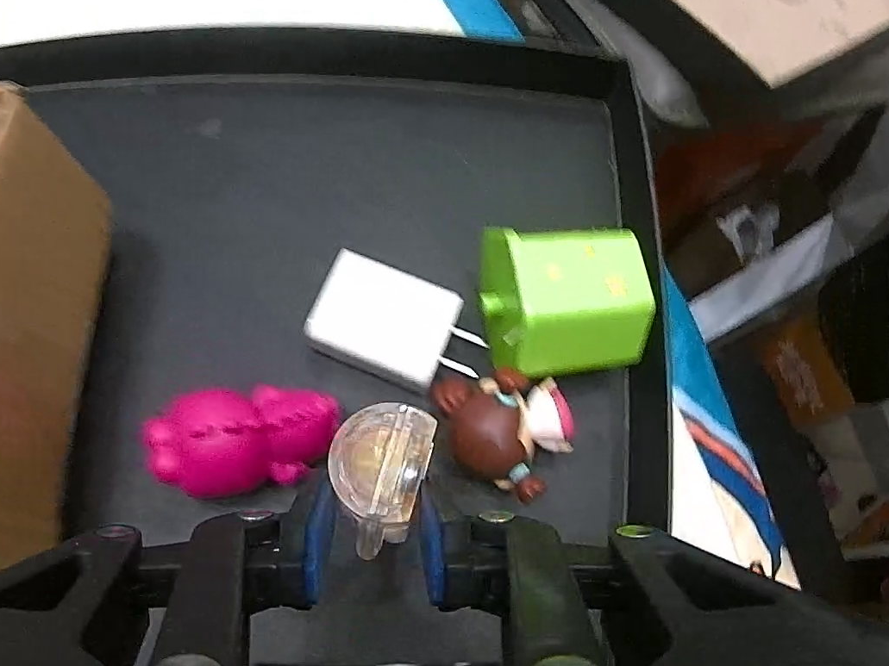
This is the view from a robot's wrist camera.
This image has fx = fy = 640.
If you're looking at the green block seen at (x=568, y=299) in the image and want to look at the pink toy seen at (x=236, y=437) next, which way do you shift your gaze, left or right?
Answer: left
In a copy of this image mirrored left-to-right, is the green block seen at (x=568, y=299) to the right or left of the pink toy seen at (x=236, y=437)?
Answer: left
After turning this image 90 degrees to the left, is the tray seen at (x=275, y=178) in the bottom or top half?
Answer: bottom
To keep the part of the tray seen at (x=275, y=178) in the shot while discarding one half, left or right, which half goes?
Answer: right
